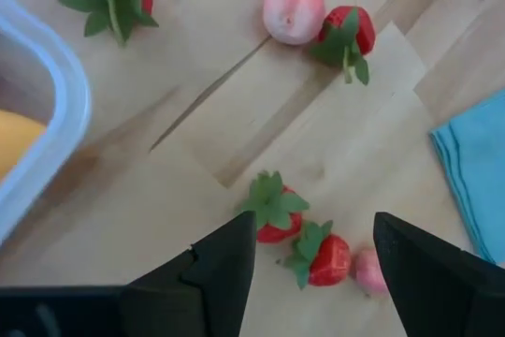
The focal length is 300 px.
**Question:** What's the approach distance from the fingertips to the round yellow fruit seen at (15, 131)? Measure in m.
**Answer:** 0.029

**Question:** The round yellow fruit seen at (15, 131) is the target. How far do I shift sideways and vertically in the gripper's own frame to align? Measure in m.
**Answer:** 0.127 left and 0.028 up

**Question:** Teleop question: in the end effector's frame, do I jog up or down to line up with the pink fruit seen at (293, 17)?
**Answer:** up

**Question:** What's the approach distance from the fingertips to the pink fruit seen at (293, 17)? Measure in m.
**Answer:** 0.076

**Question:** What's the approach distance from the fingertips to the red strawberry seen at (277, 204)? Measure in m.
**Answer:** 0.044

